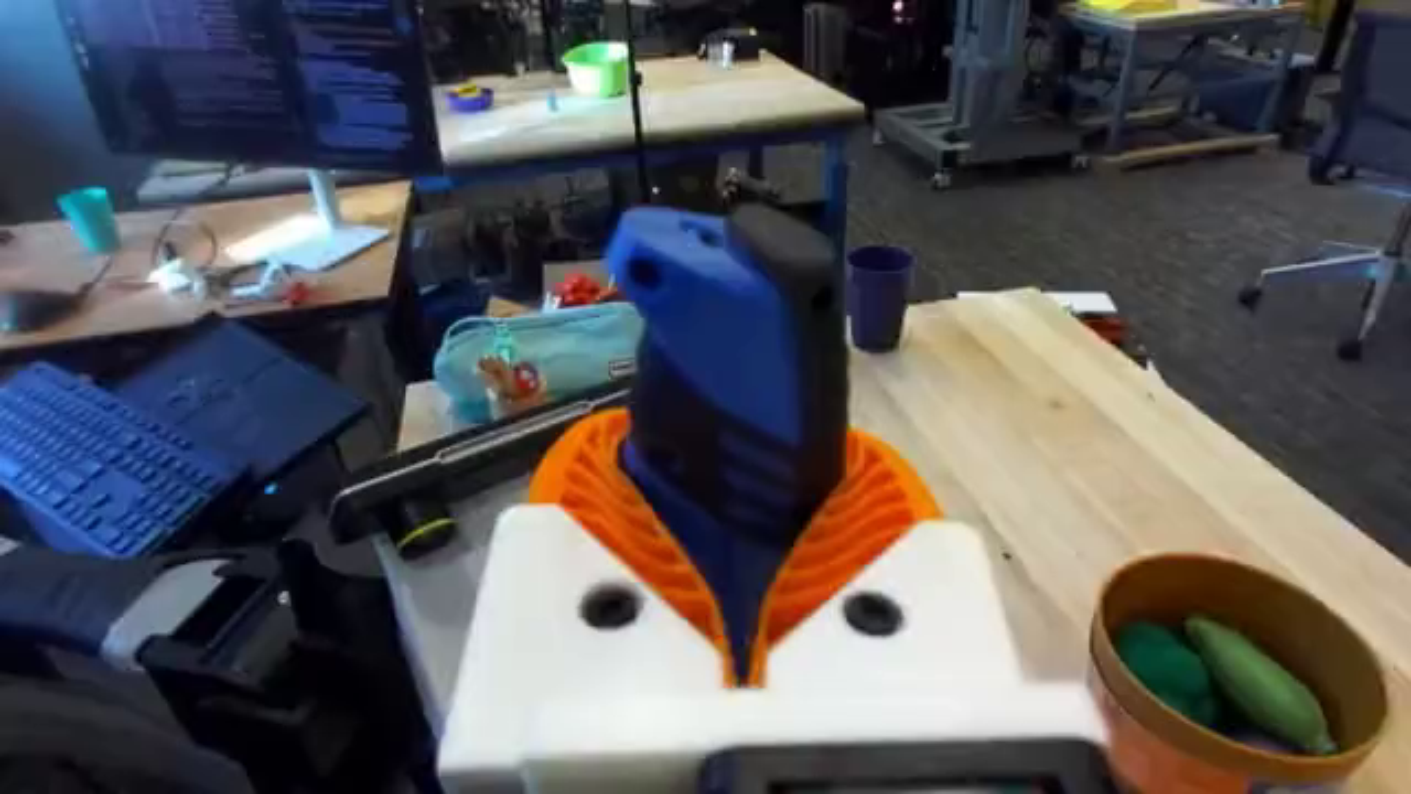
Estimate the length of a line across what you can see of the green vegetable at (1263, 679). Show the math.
Actual span ≈ 3.4 cm
Opposite edges: (1238, 710), (1278, 663)
Apparent span = √((1278 − 1238)² + (710 − 663)²) = 62 px
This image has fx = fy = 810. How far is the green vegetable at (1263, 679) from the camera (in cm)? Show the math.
Depth = focal length × actual span / apparent span = 810 × 3.4 / 62 = 44.4 cm
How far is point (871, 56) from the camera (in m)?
4.31
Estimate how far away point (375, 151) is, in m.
1.18
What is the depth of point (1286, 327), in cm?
238.6
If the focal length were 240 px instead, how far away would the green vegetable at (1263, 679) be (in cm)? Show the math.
Depth = focal length × actual span / apparent span = 240 × 3.4 / 62 = 13.2 cm
